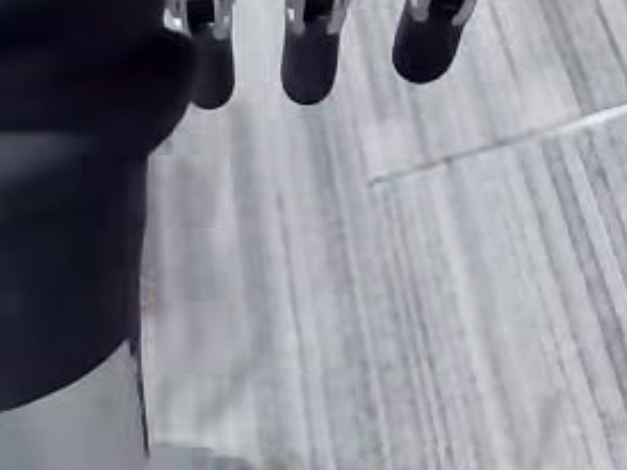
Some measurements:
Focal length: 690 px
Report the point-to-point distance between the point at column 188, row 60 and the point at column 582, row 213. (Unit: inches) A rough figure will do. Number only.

17

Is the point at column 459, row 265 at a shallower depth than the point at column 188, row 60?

Nope

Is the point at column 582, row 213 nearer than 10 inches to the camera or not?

Nope

